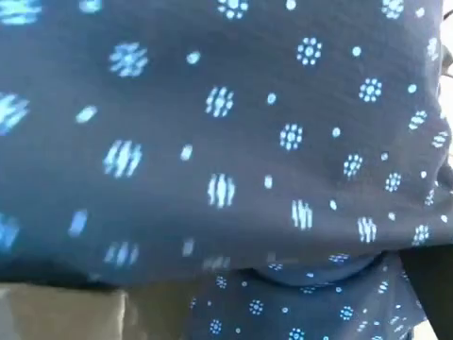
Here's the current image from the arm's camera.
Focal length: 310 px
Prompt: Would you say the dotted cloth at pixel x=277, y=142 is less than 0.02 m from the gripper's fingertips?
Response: no

